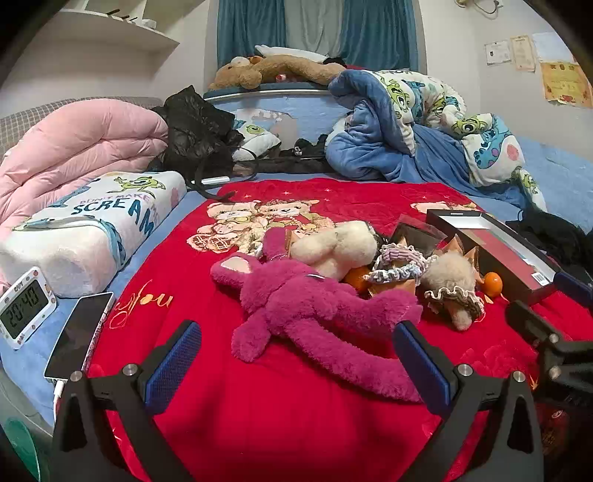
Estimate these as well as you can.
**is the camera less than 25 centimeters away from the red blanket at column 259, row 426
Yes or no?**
Yes

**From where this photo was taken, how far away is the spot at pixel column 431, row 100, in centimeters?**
The camera is 88.2 centimeters from the spot at pixel column 431, row 100.

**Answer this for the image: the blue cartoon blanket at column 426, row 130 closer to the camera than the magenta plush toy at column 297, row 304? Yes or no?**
No

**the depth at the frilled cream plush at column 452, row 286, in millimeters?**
199 millimeters.

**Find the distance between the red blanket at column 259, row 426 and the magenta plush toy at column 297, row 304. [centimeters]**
Approximately 10.5 centimeters.

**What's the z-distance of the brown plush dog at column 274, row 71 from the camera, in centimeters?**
It's 104.6 centimeters away.

